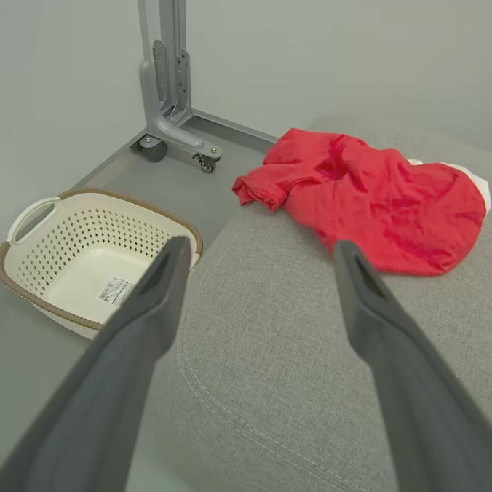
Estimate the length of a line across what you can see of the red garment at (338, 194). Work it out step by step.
True size ≈ 23.6 cm
Opposite edges: (254, 169), (477, 237)
Apparent size = sqrt((477 - 254)^2 + (237 - 169)^2) = 233 px
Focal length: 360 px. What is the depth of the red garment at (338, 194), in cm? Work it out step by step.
Depth = focal length * true size / apparent size = 360 * 23.6 / 233 = 36.5 cm
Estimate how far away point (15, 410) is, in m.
0.483
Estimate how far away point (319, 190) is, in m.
0.353
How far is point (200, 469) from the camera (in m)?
0.293
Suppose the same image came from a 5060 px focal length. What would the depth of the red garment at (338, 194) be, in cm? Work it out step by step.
Depth = focal length * true size / apparent size = 5060 * 23.6 / 233 = 512.5 cm
